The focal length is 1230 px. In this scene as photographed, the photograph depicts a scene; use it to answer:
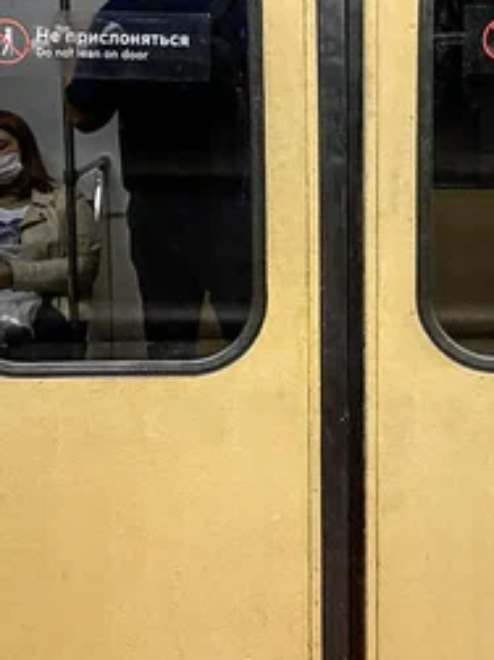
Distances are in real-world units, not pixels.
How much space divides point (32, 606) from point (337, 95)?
120 centimetres

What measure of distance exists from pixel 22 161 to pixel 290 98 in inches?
21.1

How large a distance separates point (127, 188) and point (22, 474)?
0.61 meters

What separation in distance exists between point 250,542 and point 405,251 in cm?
67

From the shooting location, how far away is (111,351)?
249 cm

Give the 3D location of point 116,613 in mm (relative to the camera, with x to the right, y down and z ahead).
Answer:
(-261, 573, 2568)

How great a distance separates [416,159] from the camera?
234 cm

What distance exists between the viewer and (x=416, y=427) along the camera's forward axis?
245cm

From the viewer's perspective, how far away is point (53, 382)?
2.48 m

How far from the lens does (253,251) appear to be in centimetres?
241

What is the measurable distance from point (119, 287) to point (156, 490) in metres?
0.41

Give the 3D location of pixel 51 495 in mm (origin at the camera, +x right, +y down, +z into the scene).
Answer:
(-389, 329, 2532)

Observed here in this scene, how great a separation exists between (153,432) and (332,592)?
0.49m

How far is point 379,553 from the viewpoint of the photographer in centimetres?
251

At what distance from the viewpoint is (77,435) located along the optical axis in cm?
250

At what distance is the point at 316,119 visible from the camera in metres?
2.35

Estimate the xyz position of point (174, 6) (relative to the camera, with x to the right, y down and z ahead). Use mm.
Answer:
(-137, -615, 2327)

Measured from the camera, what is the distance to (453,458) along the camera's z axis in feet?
8.06
